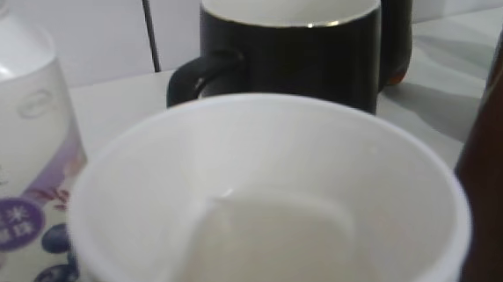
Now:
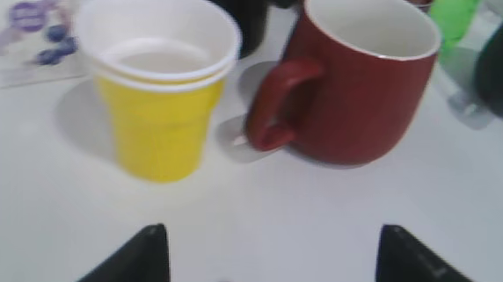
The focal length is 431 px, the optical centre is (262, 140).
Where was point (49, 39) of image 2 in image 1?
[52, 249]
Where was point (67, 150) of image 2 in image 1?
out of view
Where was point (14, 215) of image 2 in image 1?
out of view
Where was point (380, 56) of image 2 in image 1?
out of view
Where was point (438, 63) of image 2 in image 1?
out of view
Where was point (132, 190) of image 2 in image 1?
out of view
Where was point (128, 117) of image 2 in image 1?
out of view
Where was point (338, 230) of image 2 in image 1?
out of view
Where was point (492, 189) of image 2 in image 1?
out of view
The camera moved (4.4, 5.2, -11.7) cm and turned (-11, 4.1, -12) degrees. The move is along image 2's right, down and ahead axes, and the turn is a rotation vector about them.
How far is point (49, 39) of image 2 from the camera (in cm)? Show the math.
In image 1: (52, 249)
Lens distortion: small
Without the rotation = (52, 249) rotated by (11, -4.1, 12) degrees = (7, 118)
Parallax in y = 118 - 39 = 79 px
Pixels from centre = 118 - 140 = -22 px
Depth = (focal length * move down - pixels from centre * move ahead) / parallax = (431 * 5.2 - (-22) * (-11.7)) / 79 = (2241.2 - 257.4) / 79 = 1983.8 / 79 = 25.1 cm
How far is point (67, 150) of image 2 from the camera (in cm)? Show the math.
In image 1: out of view, so can't triangulate
Estimated depth ~ 24.1 cm
